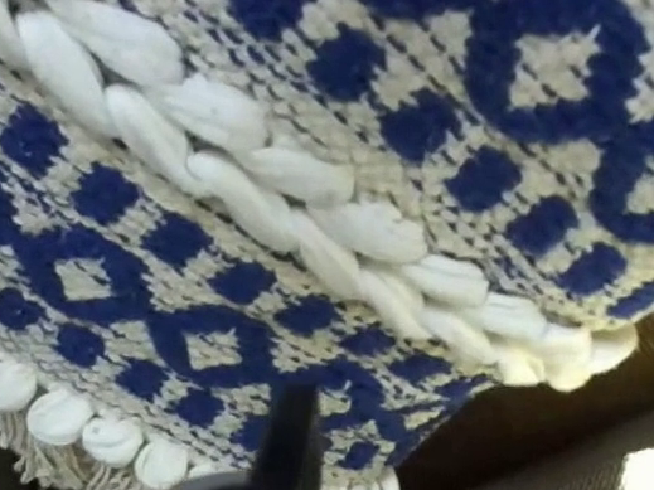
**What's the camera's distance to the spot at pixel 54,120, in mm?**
~242 mm

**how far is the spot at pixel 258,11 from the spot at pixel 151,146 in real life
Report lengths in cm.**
~4.5 cm

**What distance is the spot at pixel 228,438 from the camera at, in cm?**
~32.0 cm

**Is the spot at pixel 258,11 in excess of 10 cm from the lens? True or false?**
True

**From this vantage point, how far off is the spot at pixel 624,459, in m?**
~0.350 m

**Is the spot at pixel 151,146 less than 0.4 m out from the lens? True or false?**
True

